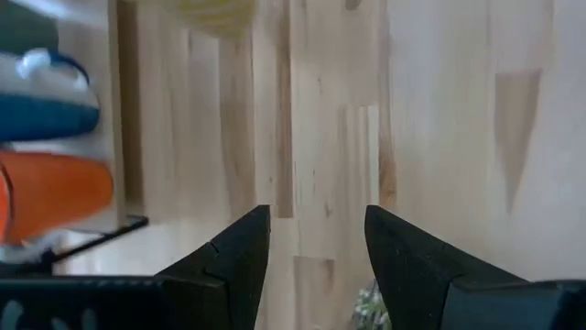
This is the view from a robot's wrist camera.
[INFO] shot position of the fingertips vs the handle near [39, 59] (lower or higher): lower
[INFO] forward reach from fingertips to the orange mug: 6.3 in
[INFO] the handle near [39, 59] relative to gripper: 9.4 in left / 2.2 in up / 7.1 in forward
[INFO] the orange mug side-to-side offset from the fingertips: 9.4 in left
